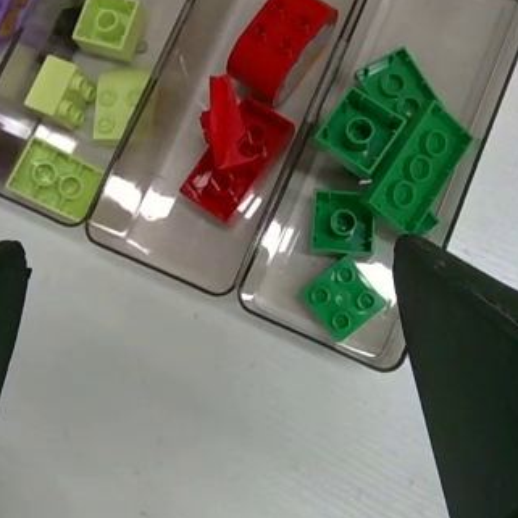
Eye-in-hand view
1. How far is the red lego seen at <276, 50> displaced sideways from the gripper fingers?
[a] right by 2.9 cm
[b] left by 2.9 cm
a
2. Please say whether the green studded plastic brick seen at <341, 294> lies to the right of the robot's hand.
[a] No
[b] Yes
b
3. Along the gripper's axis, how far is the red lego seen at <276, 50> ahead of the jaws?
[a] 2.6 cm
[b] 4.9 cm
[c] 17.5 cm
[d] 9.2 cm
c
